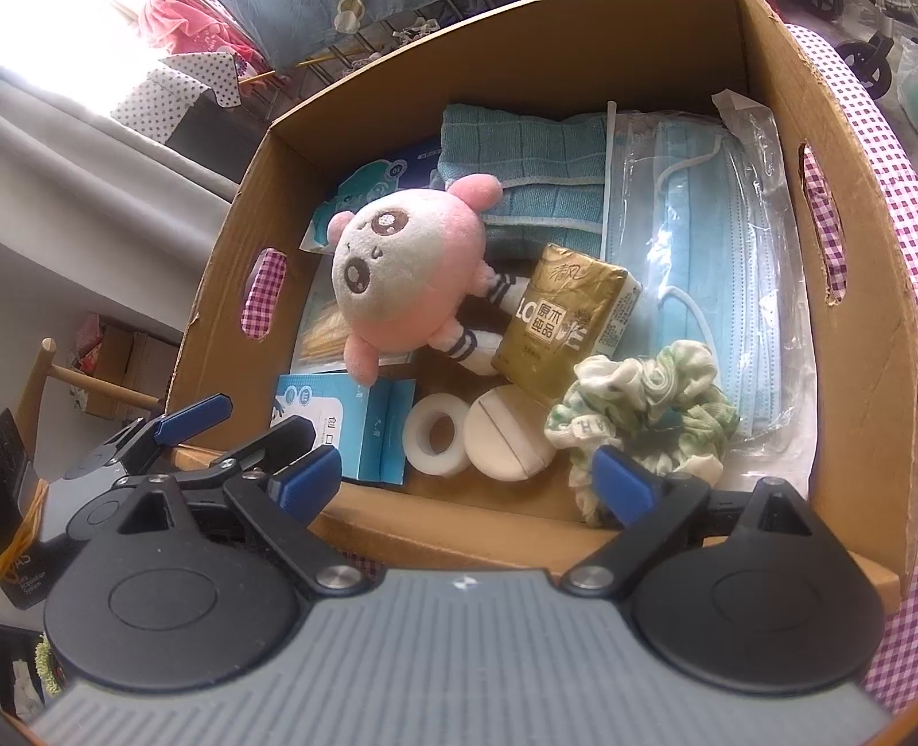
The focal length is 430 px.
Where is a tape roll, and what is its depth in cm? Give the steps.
Pixel: (431, 407)
Opposite edges: (435, 394), (436, 475)
Size in pixels = √((436 - 435)² + (475 - 394)²) = 81 px
Physical size ≈ 5.0 cm
Depth = focal length × physical size / size in pixels = 430 × 5.0 / 81 = 26.5 cm
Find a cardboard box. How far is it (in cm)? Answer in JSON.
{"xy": [521, 58], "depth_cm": 21.8}
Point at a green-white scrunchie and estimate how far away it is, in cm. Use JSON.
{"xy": [613, 402], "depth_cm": 16.6}
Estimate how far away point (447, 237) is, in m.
0.220
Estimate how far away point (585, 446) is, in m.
0.169
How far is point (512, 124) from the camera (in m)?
0.267
